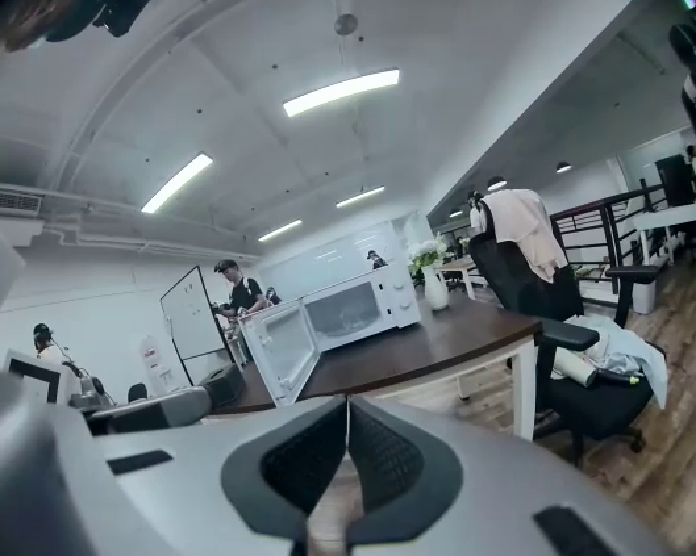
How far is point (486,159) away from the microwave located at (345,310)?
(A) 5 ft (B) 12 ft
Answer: B
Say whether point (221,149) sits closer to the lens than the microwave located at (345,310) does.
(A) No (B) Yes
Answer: A
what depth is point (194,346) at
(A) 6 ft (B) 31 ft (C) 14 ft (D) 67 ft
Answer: A
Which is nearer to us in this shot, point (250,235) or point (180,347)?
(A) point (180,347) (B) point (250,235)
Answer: A
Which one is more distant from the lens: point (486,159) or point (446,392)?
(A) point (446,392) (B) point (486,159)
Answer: B
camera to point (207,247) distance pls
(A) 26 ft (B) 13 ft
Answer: B
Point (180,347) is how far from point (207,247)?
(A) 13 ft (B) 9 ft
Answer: B
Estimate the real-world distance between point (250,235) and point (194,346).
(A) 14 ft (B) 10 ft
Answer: A
